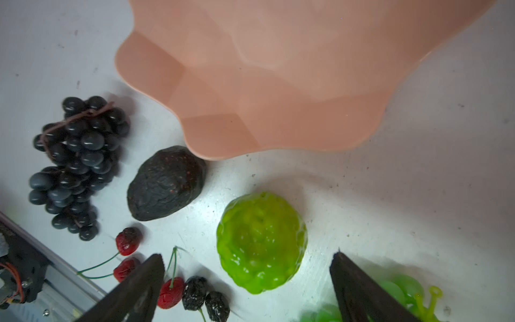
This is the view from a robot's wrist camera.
[request] How much distance separates the camera from the peach-pink fruit bowl at (267, 74)? Give it in cm. Roughly is fine.
[reply] roughly 17 cm
[request] To pick up the bumpy lime-green ball at (261, 233), how wide is it across? Give it in cm. Roughly is fine.
[reply] roughly 7 cm
[request] How far from the camera would you say the bumpy lime-green ball at (261, 233) is? Give it in cm. Roughly is fine.
[reply] roughly 13 cm
